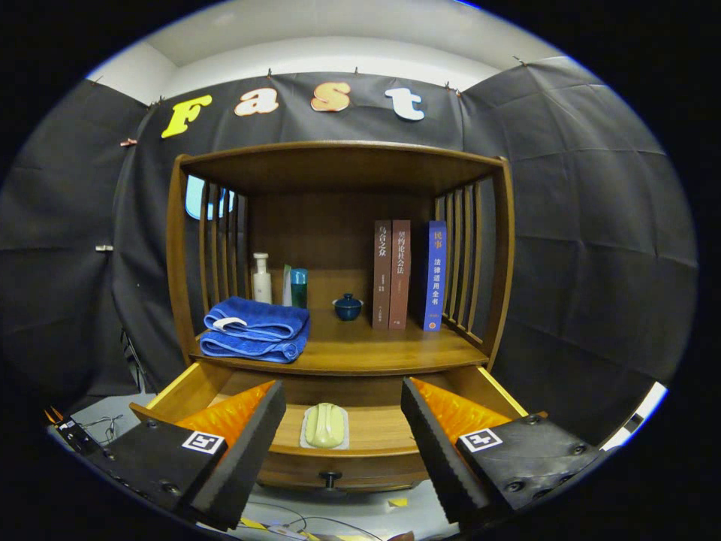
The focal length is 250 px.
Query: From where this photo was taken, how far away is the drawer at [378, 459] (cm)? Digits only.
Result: 16.2
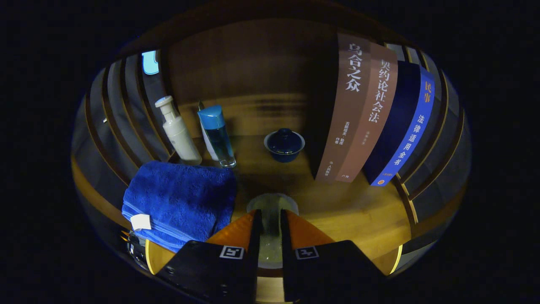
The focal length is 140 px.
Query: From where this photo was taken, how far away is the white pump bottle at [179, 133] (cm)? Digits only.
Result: 21.4
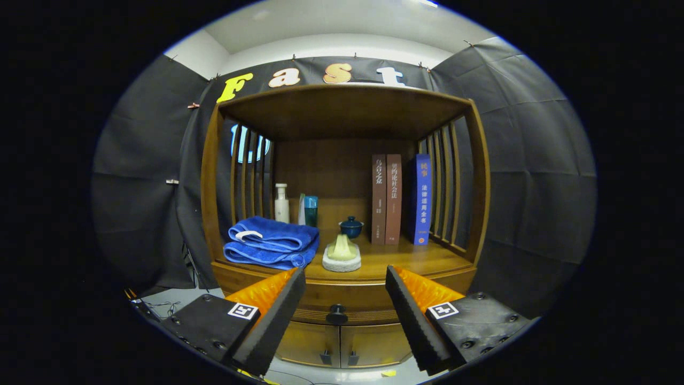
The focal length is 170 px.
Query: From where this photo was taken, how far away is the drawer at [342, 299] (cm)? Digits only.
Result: 26.1
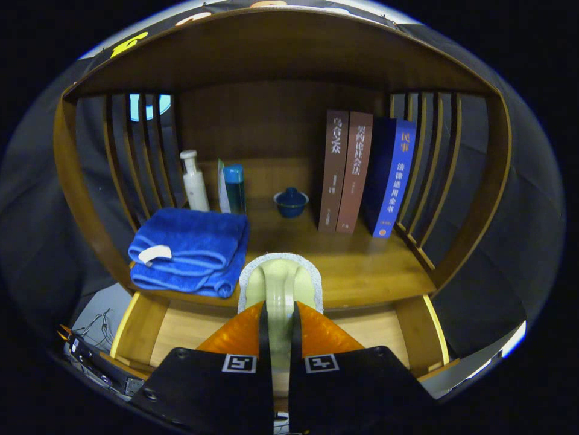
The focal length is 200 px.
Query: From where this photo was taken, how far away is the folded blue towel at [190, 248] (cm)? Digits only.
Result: 26.1
